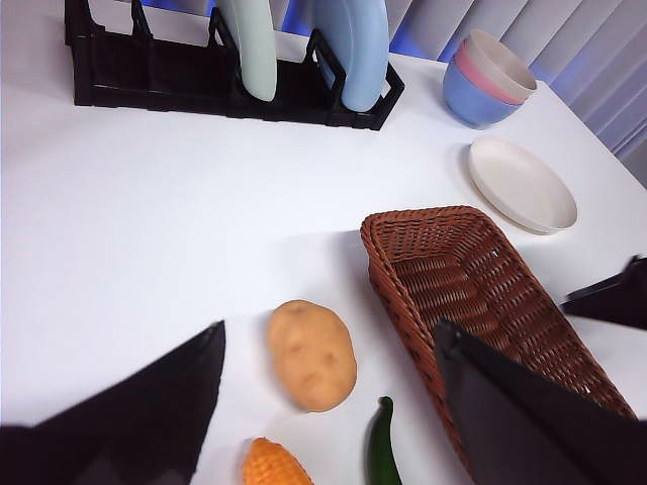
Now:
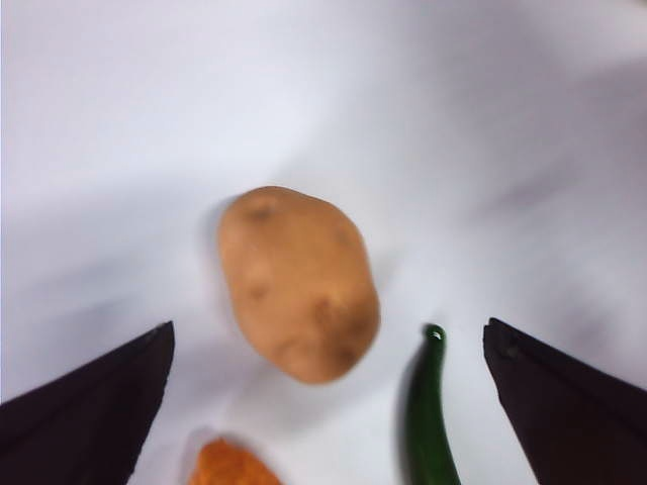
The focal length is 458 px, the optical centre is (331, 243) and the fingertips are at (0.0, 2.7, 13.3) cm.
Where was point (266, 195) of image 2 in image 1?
[299, 302]
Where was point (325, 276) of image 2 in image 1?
[331, 342]
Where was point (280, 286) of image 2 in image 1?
[307, 345]
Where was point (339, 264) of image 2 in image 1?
[338, 338]
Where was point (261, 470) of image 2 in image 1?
[286, 454]
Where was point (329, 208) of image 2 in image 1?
[332, 312]
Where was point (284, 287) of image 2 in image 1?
[310, 345]
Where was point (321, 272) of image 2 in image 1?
[330, 340]
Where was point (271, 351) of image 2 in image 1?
[300, 381]
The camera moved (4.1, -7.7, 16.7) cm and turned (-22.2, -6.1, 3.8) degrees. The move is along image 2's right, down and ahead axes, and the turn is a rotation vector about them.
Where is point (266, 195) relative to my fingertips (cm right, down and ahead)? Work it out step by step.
In image 1: (299, 302)
Lens distortion: small
With the camera's turn undone = (299, 302) rotated by (22.2, 6.1, -3.8) degrees = (346, 122)
Parallax in x = 346 − 266 = 80 px
Pixels from centre = 346 − 331 = 15 px
Depth = (focal length × move right − pixels from centre × move ahead) ÷ parallax = (458 × 4.1 − 15 × 16.7) ÷ 80 = (1877.8 − 250.5) ÷ 80 = 1627.3 ÷ 80 = 20.3 cm
Right of the camera = (x − centre x) × depth ÷ focal length = (266 − 331) × 20.3 ÷ 458 = -2.9 cm
Down from the camera = (y − centre y) × depth ÷ focal length = (195 − 243) × 20.3 ÷ 458 = -2.1 cm
From the fingertips = (right, down, depth) − fingertips = (-2.9, -2.1, 20.3) − (0.0, 2.7, 13.3) = (-2.9, -4.8, 7.0) cm
Is that point where the fingertips would close? no
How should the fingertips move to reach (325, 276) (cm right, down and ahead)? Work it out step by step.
In image 1: (331, 342)
Lens distortion: small
With the camera's turn undone = (331, 342) rotated by (22.2, 6.1, -3.8) degrees = (381, 160)
Parallax in y = 160 − 276 = -116 px
Pixels from centre = 160 − 243 = -83 px
Depth = (focal length × move down − pixels from centre × move ahead) ÷ parallax = (458 × (-7.7) − (-83) × 16.7) ÷ (-116) = (-3526.6 − (-1386.1)) ÷ (-116) = -2140.5 ÷ (-116) = 18.5 cm
Right of the camera = (x − centre x) × depth ÷ focal length = (325 − 331) × 18.5 ÷ 458 = -0.2 cm
Down from the camera = (y − centre y) × depth ÷ focal length = (276 − 243) × 18.5 ÷ 458 = 1.3 cm
From the fingertips = (right, down, depth) − fingertips = (-0.2, 1.3, 18.5) − (0.0, 2.7, 13.3) = (-0.2, -1.4, 5.2) cm
Is that point where the fingertips would close? no
